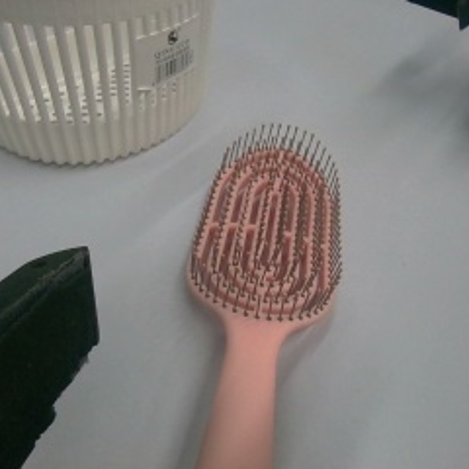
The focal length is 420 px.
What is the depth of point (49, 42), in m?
0.19
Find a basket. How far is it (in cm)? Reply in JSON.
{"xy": [79, 73], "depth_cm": 20.6}
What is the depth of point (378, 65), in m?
0.41
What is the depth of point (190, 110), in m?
0.28
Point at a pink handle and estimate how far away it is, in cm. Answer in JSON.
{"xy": [237, 446], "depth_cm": 13.3}
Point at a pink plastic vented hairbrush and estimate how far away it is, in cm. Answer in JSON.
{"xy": [264, 260], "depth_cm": 20.4}
